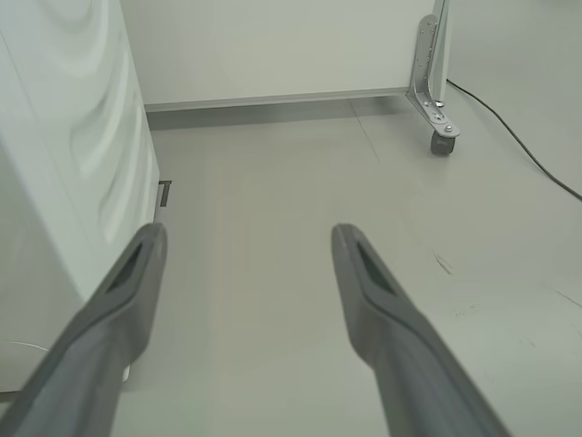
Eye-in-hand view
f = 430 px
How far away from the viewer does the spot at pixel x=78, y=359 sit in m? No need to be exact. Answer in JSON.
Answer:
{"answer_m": 0.07}
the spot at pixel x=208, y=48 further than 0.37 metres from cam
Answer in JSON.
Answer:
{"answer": true}
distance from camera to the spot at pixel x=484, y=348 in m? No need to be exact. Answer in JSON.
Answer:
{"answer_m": 0.58}
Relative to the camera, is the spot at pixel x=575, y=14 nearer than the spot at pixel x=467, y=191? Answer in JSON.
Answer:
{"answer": false}
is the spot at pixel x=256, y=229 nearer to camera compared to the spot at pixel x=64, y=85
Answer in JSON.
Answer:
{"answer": false}
